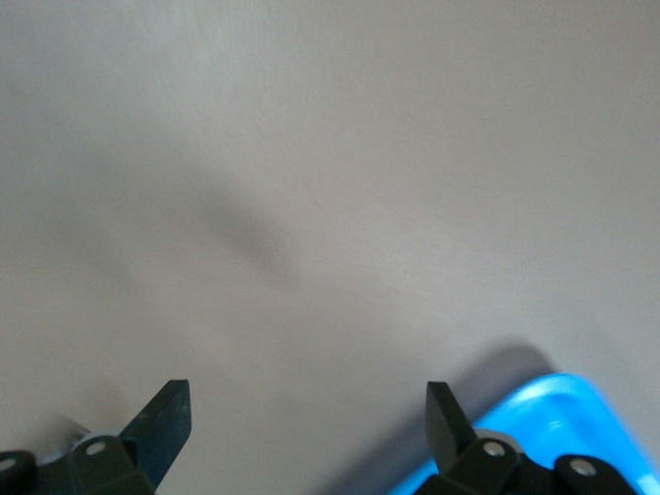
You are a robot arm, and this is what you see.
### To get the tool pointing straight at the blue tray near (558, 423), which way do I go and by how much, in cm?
right by 17.7, then down by 7.6

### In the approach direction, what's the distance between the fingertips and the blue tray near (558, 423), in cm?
12.4

